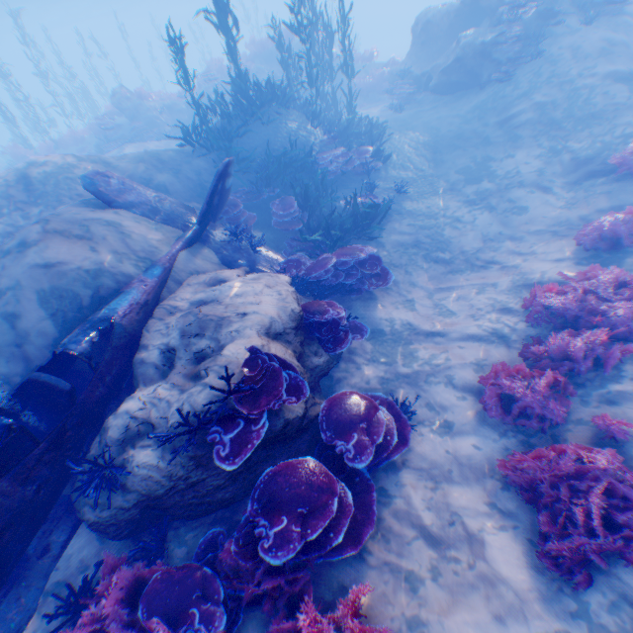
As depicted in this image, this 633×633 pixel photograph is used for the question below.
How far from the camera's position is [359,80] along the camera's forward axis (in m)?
19.6

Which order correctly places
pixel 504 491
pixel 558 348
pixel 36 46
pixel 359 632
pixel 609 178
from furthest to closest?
pixel 36 46 → pixel 609 178 → pixel 558 348 → pixel 504 491 → pixel 359 632

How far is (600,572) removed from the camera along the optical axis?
3.57 m

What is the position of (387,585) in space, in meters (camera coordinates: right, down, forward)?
(0.85, 3.21, 3.79)

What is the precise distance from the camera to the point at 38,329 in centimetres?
520

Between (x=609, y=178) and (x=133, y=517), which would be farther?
(x=609, y=178)

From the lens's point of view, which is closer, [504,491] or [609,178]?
[504,491]

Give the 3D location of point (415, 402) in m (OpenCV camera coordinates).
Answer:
(1.91, 1.64, 6.08)

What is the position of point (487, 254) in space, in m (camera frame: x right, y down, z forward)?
(4.82, -1.75, 8.95)

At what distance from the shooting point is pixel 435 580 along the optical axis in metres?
3.81

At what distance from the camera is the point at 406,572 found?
3.89m

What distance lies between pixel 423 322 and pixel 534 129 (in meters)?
8.67

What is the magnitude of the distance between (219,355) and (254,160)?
8181mm

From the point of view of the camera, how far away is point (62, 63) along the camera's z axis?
24.1 m

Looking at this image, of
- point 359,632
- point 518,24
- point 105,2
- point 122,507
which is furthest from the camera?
point 105,2

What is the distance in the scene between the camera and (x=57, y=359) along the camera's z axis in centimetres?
477

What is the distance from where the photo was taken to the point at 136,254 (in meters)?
6.10

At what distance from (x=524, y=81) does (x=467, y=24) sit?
593 cm

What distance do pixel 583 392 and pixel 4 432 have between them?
798 cm

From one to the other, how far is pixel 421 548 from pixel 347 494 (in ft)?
4.02

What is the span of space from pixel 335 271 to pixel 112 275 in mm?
4706

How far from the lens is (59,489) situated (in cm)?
432

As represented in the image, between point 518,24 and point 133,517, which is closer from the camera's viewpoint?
point 133,517
